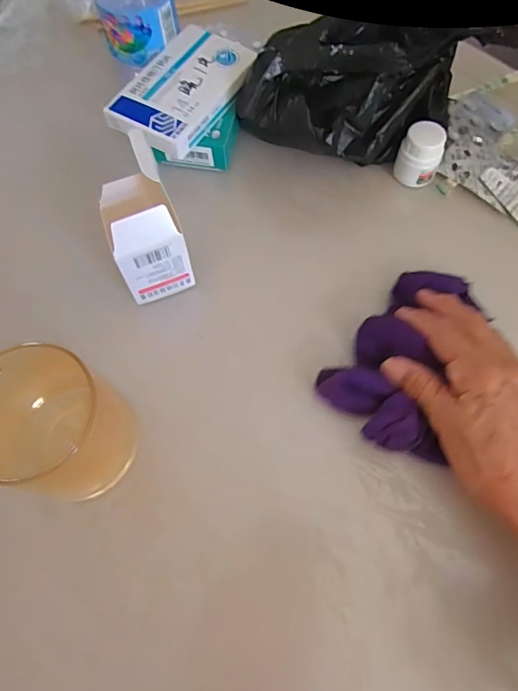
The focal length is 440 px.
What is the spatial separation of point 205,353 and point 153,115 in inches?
8.34

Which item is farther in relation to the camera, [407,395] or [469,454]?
[407,395]

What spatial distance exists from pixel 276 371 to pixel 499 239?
228 mm

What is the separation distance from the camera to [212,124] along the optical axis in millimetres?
395

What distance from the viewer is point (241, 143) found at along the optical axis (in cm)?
43.0

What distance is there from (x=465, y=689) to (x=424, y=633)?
1.33 inches

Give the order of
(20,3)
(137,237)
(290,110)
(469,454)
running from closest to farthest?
(469,454) < (137,237) < (290,110) < (20,3)

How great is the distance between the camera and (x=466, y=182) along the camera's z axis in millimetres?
398

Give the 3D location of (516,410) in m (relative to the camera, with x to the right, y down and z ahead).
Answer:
(0.156, 0.039, 0.267)

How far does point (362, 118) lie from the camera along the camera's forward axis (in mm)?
350

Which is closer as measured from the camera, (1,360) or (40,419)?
(1,360)

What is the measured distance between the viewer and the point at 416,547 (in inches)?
11.56

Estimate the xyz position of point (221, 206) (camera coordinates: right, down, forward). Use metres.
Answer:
(-0.034, -0.127, 0.406)

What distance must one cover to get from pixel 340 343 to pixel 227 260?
0.122 metres

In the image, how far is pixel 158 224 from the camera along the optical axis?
11.91 inches

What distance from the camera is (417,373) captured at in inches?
11.82

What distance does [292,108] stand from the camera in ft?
1.129

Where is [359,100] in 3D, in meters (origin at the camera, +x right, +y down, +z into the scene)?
(0.078, -0.191, 0.344)

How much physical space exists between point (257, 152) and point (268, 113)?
0.067 meters

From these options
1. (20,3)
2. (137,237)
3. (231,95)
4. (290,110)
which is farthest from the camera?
(20,3)

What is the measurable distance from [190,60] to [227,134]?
77 millimetres

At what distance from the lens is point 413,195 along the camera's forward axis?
1.303 ft

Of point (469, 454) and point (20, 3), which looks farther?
point (20, 3)
